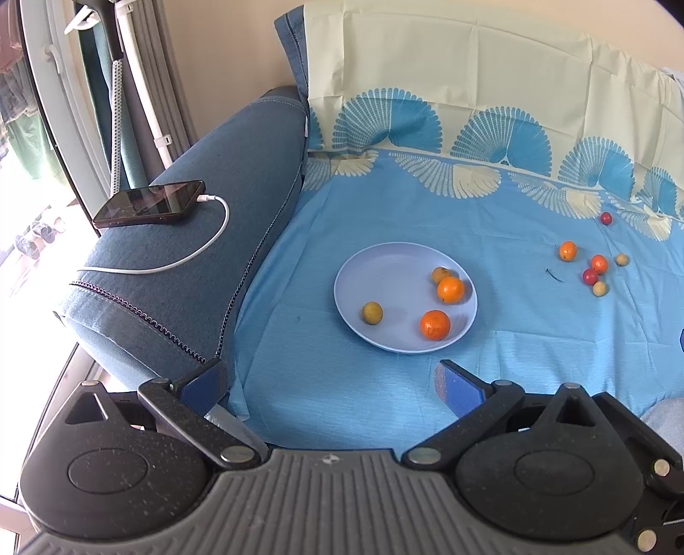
Suppose the image is cut down the middle and the two halves trade places. Would the phone then sit in the right-hand half?
A) no
B) yes
Answer:
B) yes
If the phone swapped spots with whatever lies at the centre of the frame, would the phone head right or left?
A) left
B) right
Answer:
B) right
Suppose the picture is drawn on a screen starting at its bottom row. Which shows up first, the golden-yellow fruit at (371,313) or the phone?
A) the golden-yellow fruit
B) the phone
Answer:
A) the golden-yellow fruit
A scanner reads this picture one horizontal line at a time, beginning with the bottom line. Which of the golden-yellow fruit at (371,313) or the phone does it reach first?
A) the phone
B) the golden-yellow fruit
Answer:
B) the golden-yellow fruit
